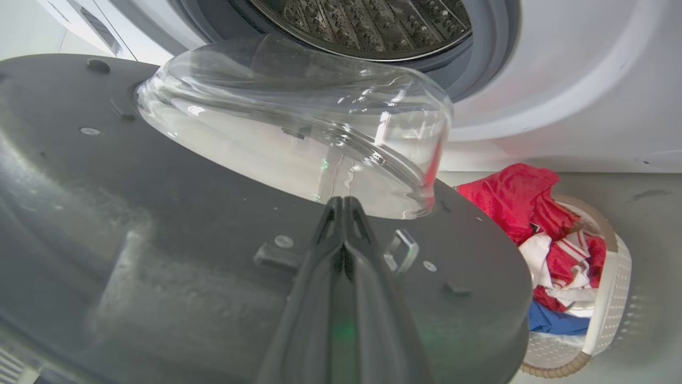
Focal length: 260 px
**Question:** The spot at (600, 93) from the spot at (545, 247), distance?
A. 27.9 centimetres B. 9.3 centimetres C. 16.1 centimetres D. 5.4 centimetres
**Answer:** A

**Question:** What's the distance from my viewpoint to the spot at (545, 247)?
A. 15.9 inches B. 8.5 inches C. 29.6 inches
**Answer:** A

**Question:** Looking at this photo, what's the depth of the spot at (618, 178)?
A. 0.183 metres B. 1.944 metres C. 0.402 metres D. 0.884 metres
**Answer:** C

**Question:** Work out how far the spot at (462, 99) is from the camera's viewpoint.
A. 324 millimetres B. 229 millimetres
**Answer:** A

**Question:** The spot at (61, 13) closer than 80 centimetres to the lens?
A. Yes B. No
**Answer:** A

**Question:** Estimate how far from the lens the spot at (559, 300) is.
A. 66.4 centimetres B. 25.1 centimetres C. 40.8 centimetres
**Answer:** C

